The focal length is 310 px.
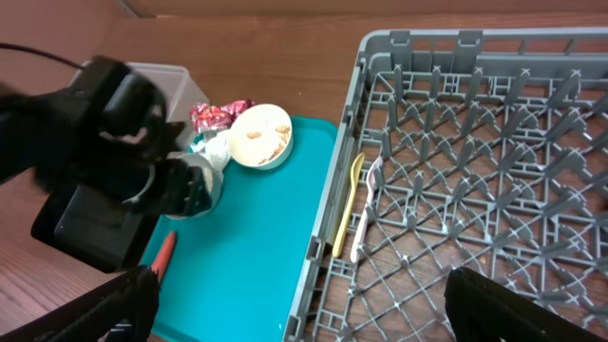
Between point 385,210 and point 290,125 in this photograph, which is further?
point 290,125

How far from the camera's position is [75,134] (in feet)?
0.875

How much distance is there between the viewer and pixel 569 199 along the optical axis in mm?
334

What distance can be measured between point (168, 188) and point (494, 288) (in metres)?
0.358

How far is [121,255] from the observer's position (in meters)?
0.581

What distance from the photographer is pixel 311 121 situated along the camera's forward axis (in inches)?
21.67

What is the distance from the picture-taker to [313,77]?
606 mm

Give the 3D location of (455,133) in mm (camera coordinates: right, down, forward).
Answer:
(236, -55, 470)

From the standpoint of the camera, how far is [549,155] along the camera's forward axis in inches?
16.29

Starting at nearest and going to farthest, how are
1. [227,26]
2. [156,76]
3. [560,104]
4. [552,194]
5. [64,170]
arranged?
[64,170] → [552,194] → [560,104] → [156,76] → [227,26]

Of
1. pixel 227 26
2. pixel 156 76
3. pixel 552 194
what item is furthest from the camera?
pixel 227 26

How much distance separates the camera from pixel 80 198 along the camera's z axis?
67.1cm

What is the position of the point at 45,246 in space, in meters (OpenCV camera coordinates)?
(-0.548, 0.165, 0.652)

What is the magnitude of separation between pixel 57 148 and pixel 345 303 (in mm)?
375

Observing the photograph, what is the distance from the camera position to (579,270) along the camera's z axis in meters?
0.361

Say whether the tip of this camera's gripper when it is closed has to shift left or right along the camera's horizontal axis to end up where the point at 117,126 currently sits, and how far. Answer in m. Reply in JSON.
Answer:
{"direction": "left", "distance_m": 0.179}

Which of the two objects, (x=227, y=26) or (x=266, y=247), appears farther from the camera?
(x=227, y=26)

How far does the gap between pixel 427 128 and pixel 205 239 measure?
0.410 meters

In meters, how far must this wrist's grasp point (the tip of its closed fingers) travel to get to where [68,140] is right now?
0.266

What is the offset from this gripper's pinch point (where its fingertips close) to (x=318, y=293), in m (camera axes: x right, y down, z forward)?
(0.025, 0.141, 0.342)

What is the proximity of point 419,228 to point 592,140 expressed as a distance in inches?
9.94

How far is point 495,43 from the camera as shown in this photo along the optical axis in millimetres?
452

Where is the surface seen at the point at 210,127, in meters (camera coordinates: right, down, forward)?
(-0.170, -0.078, 0.576)

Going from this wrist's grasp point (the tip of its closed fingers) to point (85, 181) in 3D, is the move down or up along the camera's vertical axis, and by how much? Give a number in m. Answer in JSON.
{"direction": "up", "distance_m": 0.023}

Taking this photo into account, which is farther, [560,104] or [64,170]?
[560,104]

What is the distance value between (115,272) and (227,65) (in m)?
0.474

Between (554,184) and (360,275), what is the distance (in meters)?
0.280
